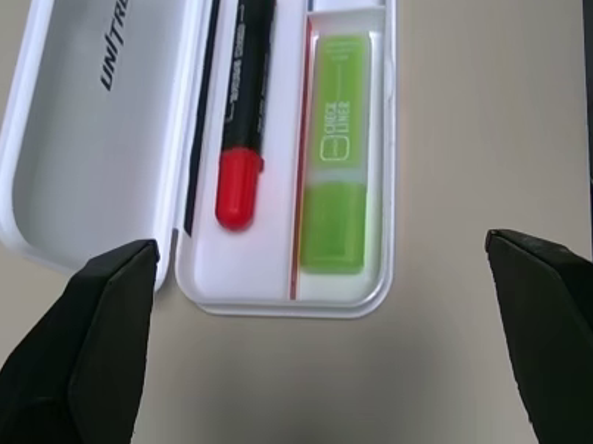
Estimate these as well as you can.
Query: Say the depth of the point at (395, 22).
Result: 0.272 m.
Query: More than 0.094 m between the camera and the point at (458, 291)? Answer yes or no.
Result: Yes.
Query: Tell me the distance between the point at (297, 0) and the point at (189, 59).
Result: 0.062 m.
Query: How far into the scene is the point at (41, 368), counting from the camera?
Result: 0.080 m.
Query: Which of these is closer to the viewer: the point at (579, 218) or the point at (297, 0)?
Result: The point at (579, 218).
